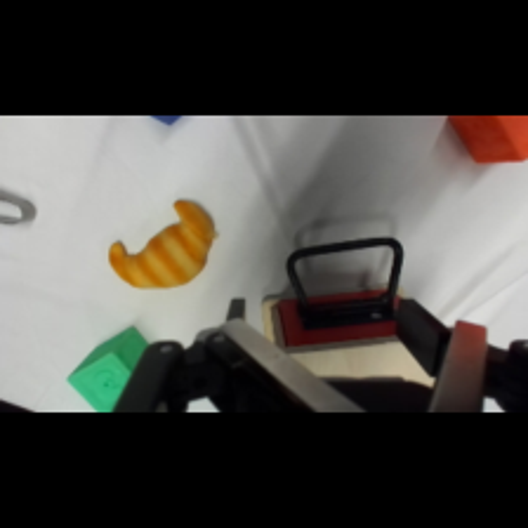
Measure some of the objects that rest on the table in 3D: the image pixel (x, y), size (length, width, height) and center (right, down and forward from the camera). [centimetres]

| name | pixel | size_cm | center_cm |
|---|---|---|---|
| toy croissant | [177, 253] | [10.9, 6.6, 2.7] | [-9.6, -1.1, 28.3] |

